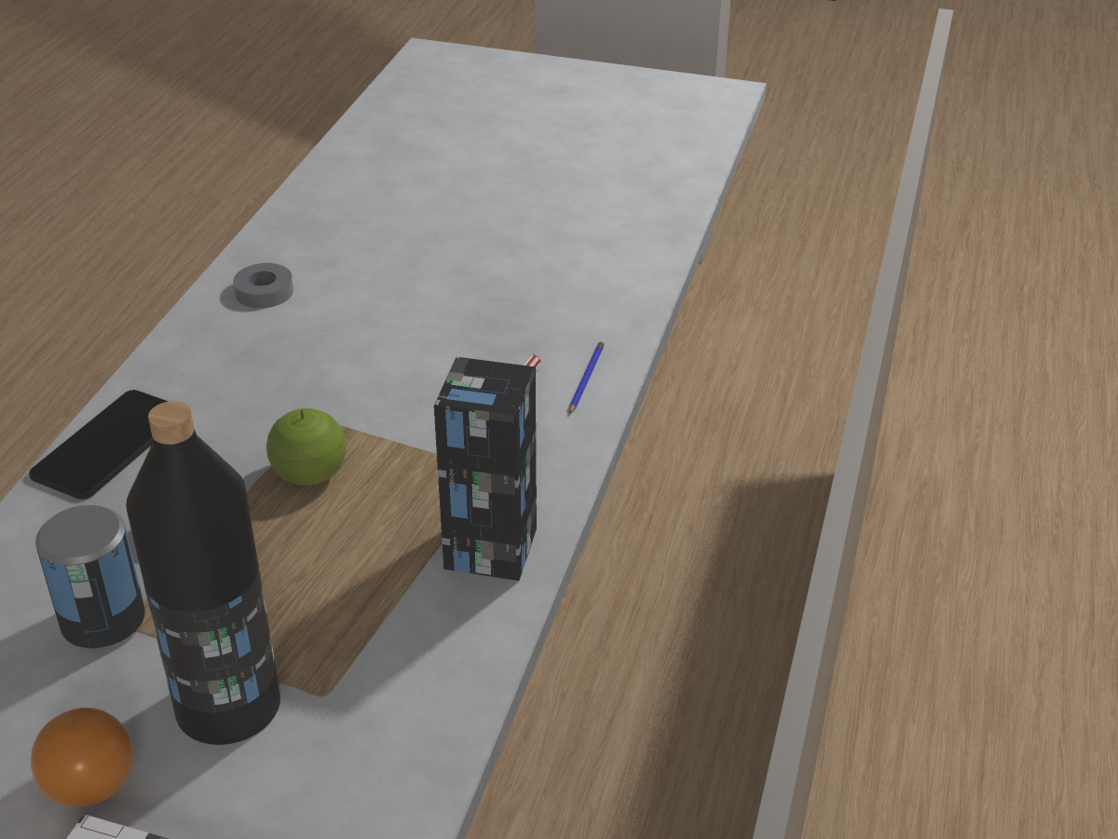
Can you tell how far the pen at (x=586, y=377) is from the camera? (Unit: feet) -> 5.3 feet
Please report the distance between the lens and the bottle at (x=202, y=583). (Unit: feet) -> 3.6 feet
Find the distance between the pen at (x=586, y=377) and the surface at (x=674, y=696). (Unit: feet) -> 2.5 feet
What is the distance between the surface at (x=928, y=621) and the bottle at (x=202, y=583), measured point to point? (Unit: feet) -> 4.9 feet
